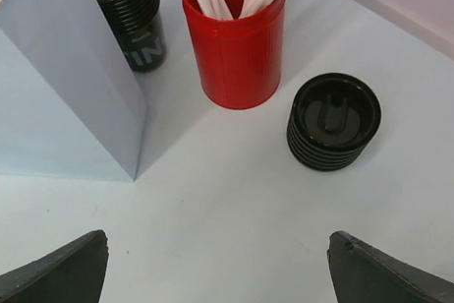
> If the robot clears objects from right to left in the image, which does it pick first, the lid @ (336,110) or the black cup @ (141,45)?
the lid
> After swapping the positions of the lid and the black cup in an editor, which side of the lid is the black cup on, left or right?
right
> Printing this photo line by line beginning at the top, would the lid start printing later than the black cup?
yes
